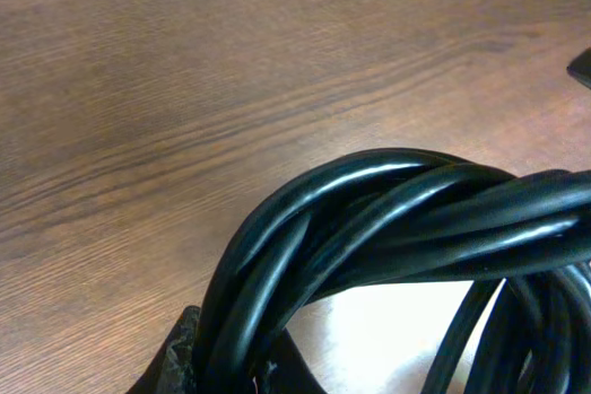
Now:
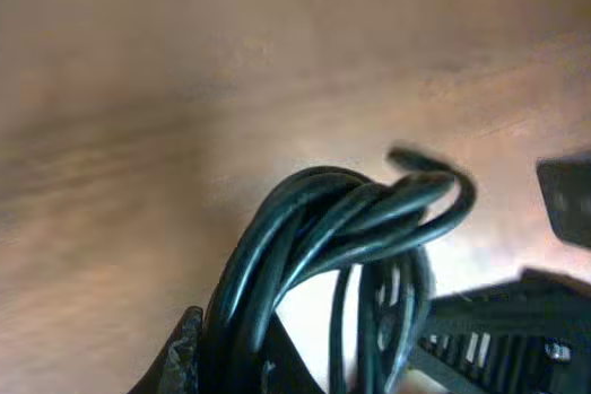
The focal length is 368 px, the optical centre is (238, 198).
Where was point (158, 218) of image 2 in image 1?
[195, 238]
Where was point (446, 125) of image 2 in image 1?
[493, 112]
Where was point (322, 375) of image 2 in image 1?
[378, 391]
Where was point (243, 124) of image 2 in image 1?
[277, 131]
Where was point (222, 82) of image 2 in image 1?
[251, 88]
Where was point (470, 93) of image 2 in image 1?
[517, 74]
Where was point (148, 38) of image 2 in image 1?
[171, 48]
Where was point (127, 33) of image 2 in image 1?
[148, 44]
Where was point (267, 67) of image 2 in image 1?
[297, 66]
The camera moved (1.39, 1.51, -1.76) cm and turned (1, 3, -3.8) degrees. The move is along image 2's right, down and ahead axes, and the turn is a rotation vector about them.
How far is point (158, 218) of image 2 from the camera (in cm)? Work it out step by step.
In image 1: (195, 238)
Lens distortion: small
With the camera's turn undone = (195, 238) rotated by (-1, -3, 3.8) degrees = (172, 241)
Disparity in y = 241 − 218 = 23 px
Pixels from centre = 241 − 198 = 43 px
Depth = (focal length × move down − pixels from centre × move ahead) / disparity = (368 × 1.51 − 43 × (-1.76)) / 23 = (555.68 − (-75.68)) / 23 = 631.36 / 23 = 27.5 cm
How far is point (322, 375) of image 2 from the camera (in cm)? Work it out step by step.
In image 1: (378, 391)
Lens distortion: small
With the camera's turn undone = (378, 391) rotated by (-1, -3, 3.8) degrees = (344, 404)
Disparity in y = 404 − 375 = 29 px
Pixels from centre = 404 − 198 = 206 px
Depth = (focal length × move down − pixels from centre × move ahead) / disparity = (368 × 1.51 − 206 × (-1.76)) / 29 = (555.68 − (-362.56)) / 29 = 918.24 / 29 = 31.7 cm
